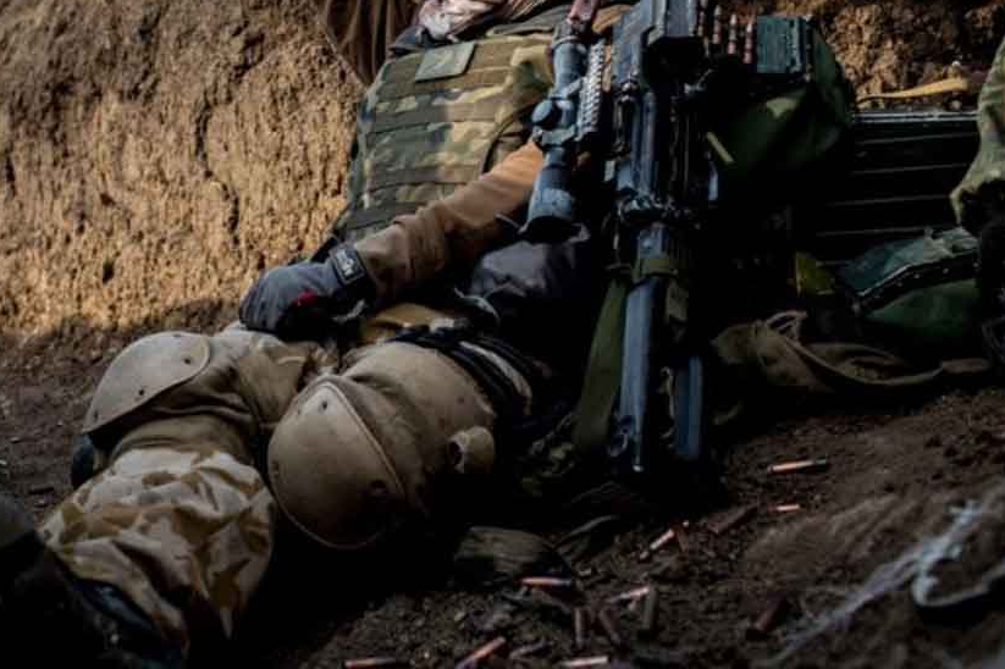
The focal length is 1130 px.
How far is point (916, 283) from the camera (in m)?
2.420
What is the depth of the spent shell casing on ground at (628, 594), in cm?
187.3
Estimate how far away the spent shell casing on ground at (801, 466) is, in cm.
217.4
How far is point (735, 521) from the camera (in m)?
2.039
